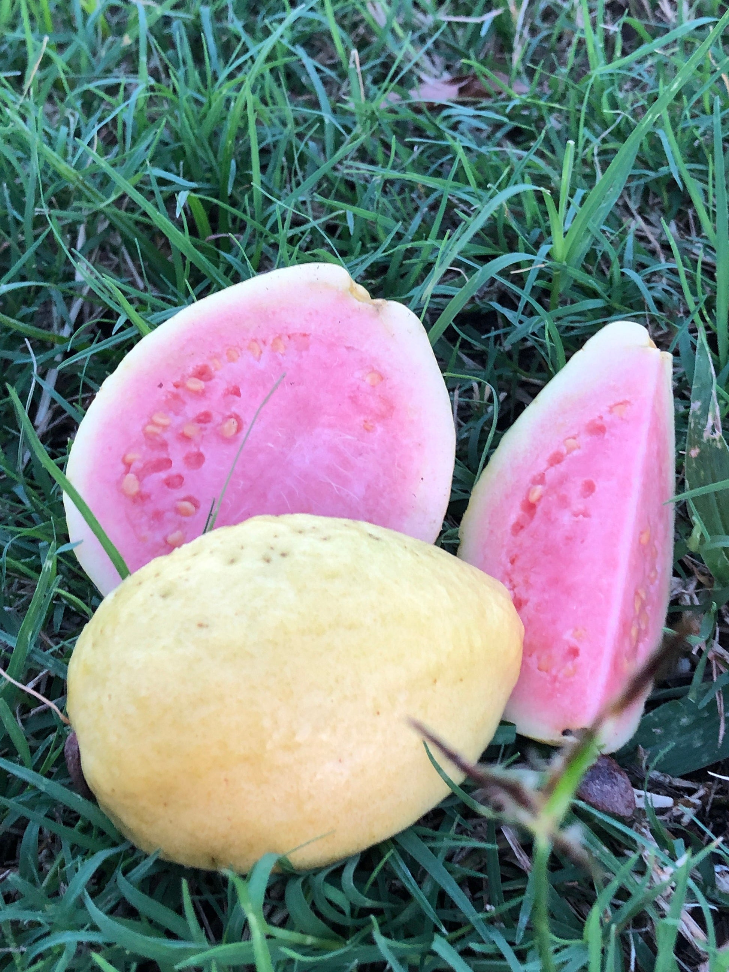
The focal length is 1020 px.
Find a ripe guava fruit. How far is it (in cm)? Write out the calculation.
Location: (286, 689)
Edge pixels: (80, 747), (519, 623)
Size in pixels = √((519 - 80)² + (747 - 623)²) = 456 px
Real size ≈ 7.5 cm
Depth = focal length · real size / size in pixels = 1020 · 7.5 / 456 = 16.8 cm
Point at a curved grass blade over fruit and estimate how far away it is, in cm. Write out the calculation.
Location: (67, 486)
Edge pixels: (7, 385), (127, 575)
Size in pixels = √((127 - 7)² + (575 - 385)²) = 225 px
Real size ≈ 4.4 cm
Depth = focal length · real size / size in pixels = 1020 · 4.4 / 225 = 19.9 cm
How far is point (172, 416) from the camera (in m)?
0.21
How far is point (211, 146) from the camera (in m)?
0.27
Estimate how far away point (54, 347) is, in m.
0.25
